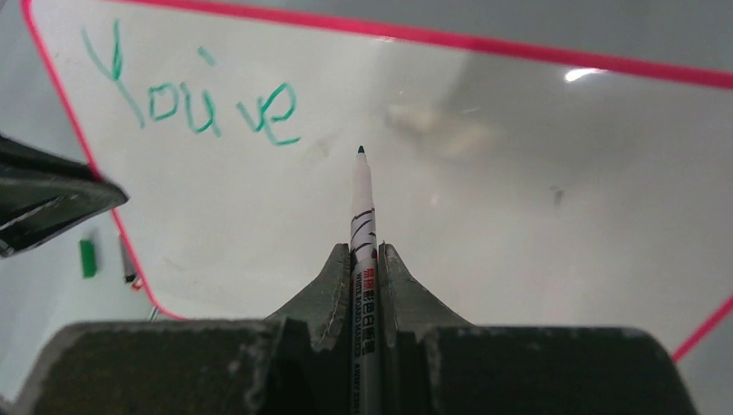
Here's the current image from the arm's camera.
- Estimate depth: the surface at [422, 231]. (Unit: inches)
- 9.5 inches
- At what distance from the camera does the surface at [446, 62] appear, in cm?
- 18.3 centimeters
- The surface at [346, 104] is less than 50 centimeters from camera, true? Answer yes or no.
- yes
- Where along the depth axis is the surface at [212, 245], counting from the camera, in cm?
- 30.1 centimeters
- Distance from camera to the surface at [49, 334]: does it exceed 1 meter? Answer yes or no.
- no
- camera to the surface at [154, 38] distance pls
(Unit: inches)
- 8.3 inches
